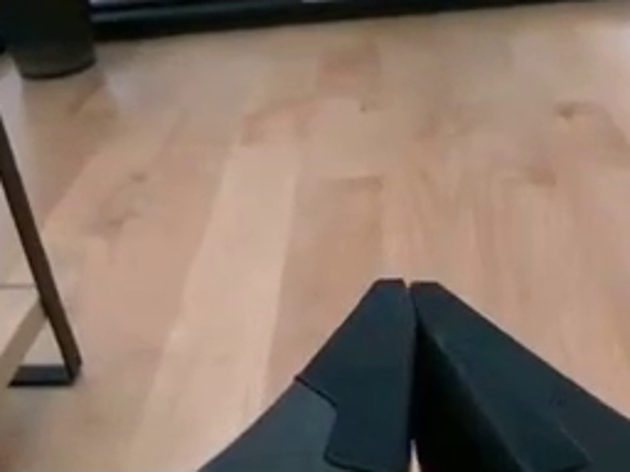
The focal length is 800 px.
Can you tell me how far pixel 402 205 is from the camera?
424mm

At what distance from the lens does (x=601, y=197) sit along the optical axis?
405 millimetres

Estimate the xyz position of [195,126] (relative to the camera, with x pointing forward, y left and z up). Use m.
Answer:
(0.538, 0.080, 0.074)

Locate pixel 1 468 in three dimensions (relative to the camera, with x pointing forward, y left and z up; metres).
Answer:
(0.299, 0.115, -0.085)

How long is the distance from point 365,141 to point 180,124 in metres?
0.135

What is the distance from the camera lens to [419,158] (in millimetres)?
464

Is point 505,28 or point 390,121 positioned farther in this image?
point 505,28

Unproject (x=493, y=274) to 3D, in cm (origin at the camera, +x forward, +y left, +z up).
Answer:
(36.4, -8.1, -1.7)

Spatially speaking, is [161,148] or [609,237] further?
[161,148]

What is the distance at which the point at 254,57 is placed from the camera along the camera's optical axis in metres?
0.638

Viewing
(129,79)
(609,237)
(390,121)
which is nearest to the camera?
(609,237)

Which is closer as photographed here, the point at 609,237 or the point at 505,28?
the point at 609,237

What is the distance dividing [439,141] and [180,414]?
24.5 centimetres

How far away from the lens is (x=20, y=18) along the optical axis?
24.01 inches

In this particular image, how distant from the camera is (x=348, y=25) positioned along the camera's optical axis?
677mm

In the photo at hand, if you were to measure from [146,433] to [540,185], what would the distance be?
23.9 cm

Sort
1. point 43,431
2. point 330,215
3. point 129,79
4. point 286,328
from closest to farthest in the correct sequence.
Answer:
point 43,431 < point 286,328 < point 330,215 < point 129,79

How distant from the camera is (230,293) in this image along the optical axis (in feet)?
1.230

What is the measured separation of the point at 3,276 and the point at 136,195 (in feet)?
0.295

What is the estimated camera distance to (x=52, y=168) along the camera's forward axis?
0.507 meters

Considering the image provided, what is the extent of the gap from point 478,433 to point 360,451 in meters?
0.013

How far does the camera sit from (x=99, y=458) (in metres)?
0.298

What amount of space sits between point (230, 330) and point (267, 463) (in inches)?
11.54
